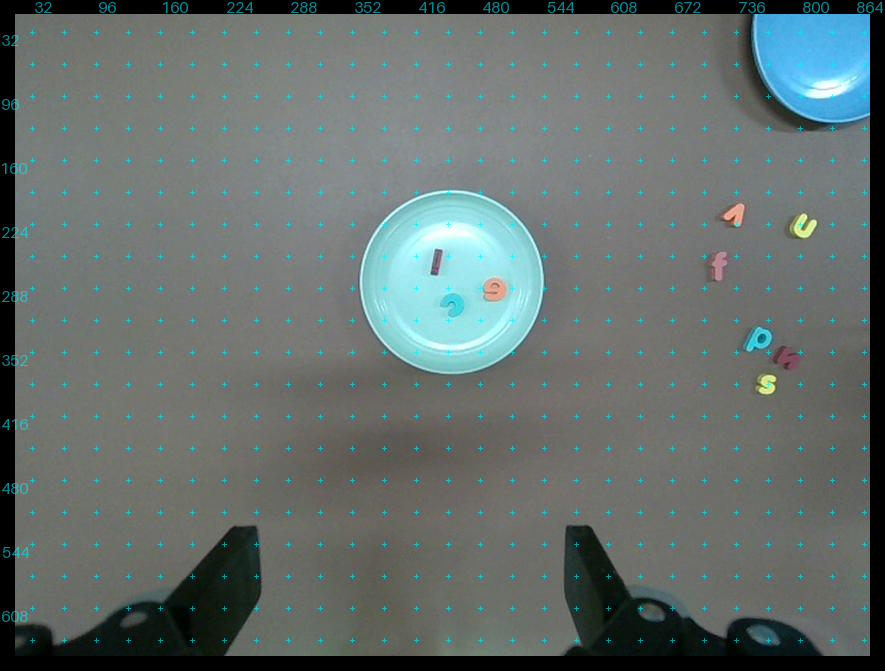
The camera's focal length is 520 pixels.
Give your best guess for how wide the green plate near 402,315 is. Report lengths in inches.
Something like 8 inches.

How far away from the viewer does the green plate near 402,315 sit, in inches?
It's 23 inches away.

